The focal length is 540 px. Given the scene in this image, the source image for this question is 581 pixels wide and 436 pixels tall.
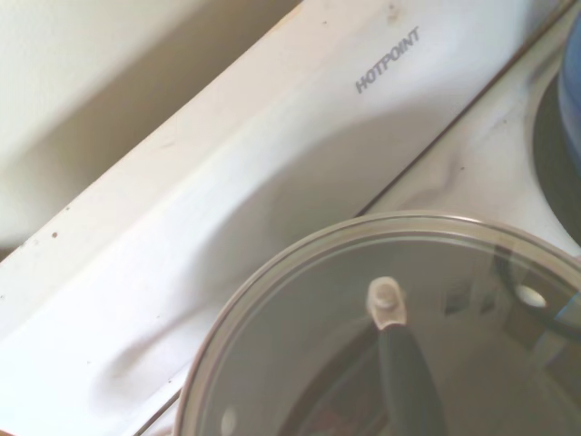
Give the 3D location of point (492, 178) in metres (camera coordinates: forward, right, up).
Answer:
(0.324, 0.115, 0.025)

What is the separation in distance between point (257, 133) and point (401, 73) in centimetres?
9.2

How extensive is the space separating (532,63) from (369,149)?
0.139 meters

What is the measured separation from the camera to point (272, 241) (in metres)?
0.282

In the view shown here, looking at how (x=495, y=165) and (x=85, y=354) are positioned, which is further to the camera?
(x=495, y=165)

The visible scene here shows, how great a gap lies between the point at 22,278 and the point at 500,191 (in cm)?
25.2

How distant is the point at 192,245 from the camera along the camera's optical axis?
0.243m

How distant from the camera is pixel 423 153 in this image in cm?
33.9

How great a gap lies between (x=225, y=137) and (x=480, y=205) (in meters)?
0.165

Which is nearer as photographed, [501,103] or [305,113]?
[305,113]

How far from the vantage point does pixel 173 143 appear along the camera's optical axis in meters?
0.229

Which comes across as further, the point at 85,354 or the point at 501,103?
the point at 501,103

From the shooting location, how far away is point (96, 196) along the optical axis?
8.80 inches

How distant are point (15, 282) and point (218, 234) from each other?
8.4 cm

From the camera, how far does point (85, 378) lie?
0.244m

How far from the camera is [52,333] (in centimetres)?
21.6

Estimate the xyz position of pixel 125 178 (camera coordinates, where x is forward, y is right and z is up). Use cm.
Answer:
(22.5, -7.1, 1.8)

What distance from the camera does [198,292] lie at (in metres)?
0.264

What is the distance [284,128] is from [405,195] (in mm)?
115

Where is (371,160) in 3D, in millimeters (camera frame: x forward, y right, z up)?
(304, 41, 34)

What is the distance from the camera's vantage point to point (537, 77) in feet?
1.137
